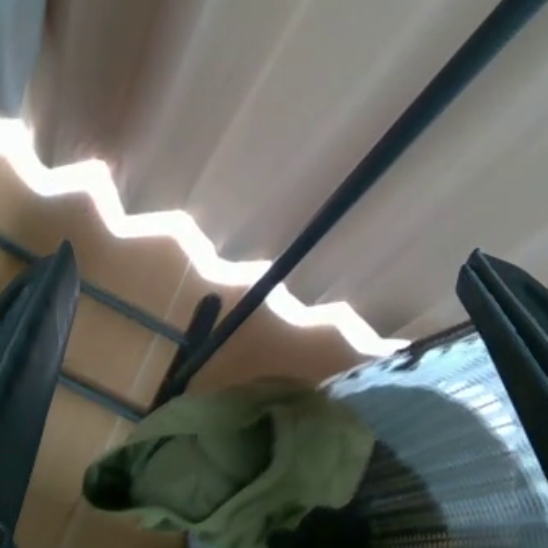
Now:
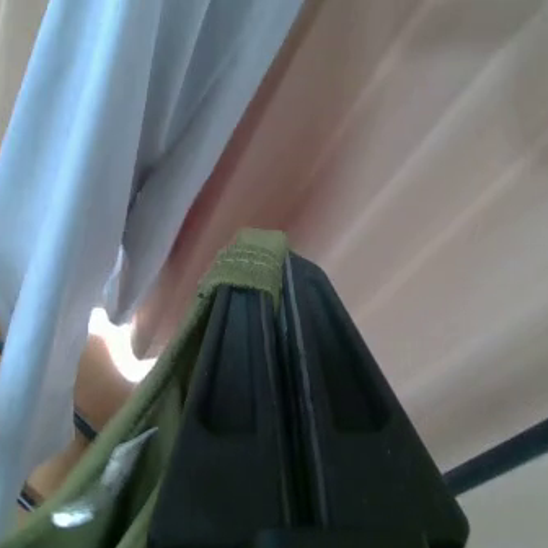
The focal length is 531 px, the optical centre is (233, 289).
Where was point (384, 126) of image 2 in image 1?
out of view
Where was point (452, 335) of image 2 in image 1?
[376, 30]
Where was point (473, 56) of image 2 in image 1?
out of view
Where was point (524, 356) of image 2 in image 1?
[454, 40]
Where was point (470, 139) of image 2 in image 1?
out of view
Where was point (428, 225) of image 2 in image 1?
out of view
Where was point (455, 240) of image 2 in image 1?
out of view
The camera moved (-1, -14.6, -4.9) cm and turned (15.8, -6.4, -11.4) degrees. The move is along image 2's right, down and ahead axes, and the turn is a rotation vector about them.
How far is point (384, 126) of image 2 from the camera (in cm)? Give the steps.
Same point in image 1: out of view, so can't triangulate
Depth by eye ≈ 56.9 cm
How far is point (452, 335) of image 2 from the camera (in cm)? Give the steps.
Same point in image 1: (376, 30)
Lens distortion: small
Corrected for the turn = (376, 30) rotated by (-15.8, 6.4, 11.4) degrees = (460, 223)
Shift in y = 223 − 335 = -112 px
Pixels from centre = 223 − 289 = -66 px
Depth = (focal length × move down − pixels from centre × move ahead) ÷ shift = (531 × (-14.6) − (-66) × (-4.9)) ÷ (-112) = (-7752.6 − 323.4) ÷ (-112) = -8076 ÷ (-112) = 72.1 cm
